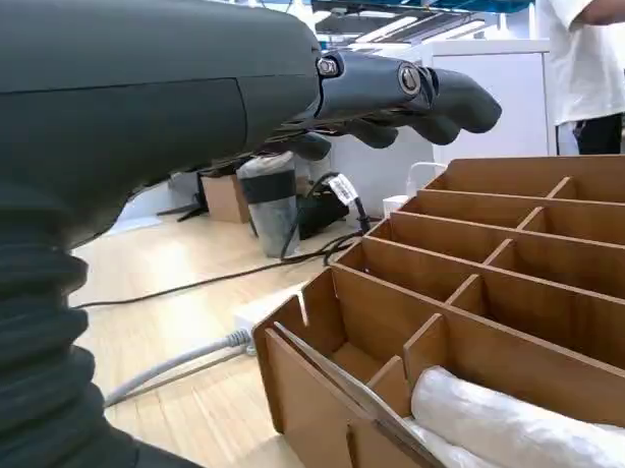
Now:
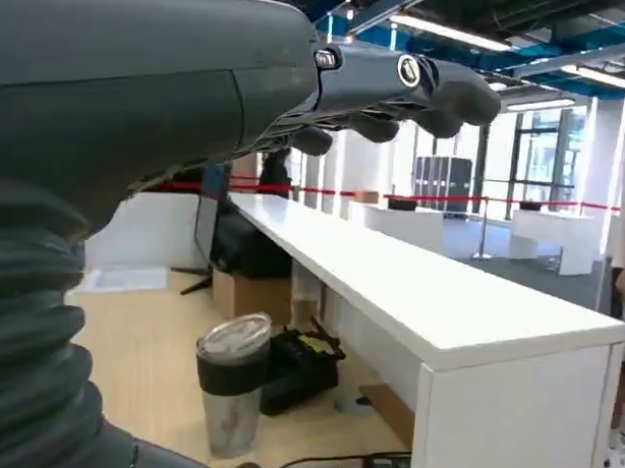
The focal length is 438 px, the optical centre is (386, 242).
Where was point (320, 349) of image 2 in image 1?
[324, 192]
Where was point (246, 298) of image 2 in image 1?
[243, 195]
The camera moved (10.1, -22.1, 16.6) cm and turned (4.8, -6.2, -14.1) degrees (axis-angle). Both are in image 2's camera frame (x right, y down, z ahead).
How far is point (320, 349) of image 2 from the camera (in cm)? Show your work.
Same point in image 1: (324, 192)
Lens distortion: small
Corrected for the turn = (324, 192) rotated by (-4.8, 6.2, 14.1) degrees = (381, 221)
Shift in y = 221 − 349 = -128 px
Pixels from centre = 221 − 242 = -21 px
Depth = (focal length × move down − pixels from centre × move ahead) ÷ shift = (438 × (-22.1) − (-21) × 16.6) ÷ (-128) = (-9679.8 − (-348.6)) ÷ (-128) = -9331.2 ÷ (-128) = 72.9 cm
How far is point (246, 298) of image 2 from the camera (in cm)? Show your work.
Same point in image 1: (243, 195)
Lens distortion: small
Corrected for the turn = (243, 195) rotated by (-4.8, 6.2, 14.1) degrees = (305, 206)
Shift in y = 206 − 298 = -92 px
Pixels from centre = 206 − 242 = -36 px
Depth = (focal length × move down − pixels from centre × move ahead) ÷ shift = (438 × (-22.1) − (-36) × 16.6) ÷ (-92) = (-9679.8 − (-597.6)) ÷ (-92) = -9082.2 ÷ (-92) = 98.7 cm
